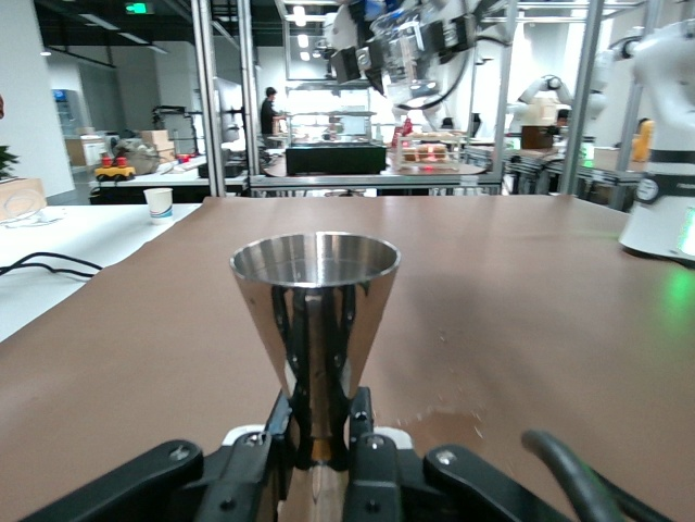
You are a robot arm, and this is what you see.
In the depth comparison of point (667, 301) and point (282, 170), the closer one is point (667, 301).
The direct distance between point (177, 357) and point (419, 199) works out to 104.1 centimeters.
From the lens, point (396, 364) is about 43.3 centimeters away.
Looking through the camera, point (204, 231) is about 97.4 centimeters away.
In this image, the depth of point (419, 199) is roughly 135.5 centimeters.
